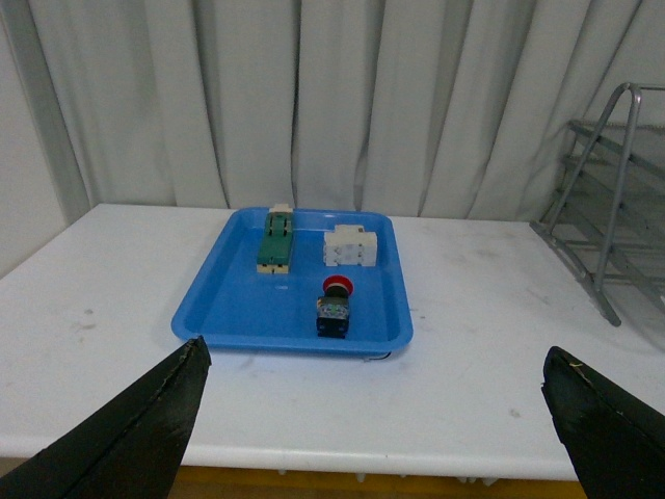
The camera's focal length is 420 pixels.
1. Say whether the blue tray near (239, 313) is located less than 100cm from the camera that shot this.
Yes
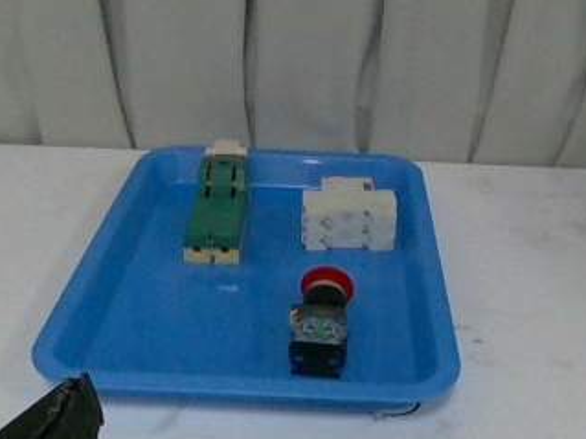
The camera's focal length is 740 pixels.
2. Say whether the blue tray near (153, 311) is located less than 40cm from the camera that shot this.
No
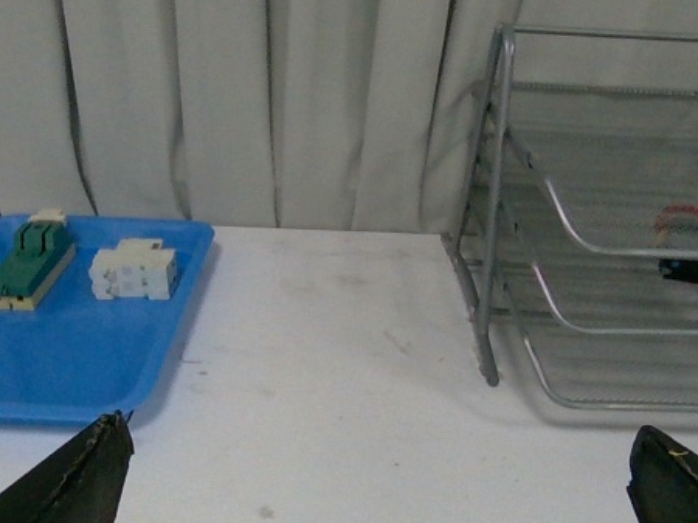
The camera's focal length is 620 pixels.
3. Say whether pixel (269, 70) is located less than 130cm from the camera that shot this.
Yes
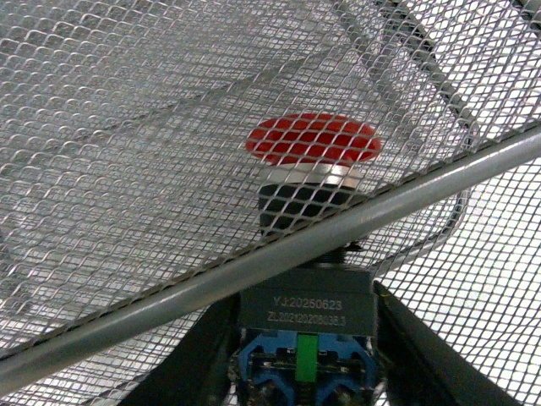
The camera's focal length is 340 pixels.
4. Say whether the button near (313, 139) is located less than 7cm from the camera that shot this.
No
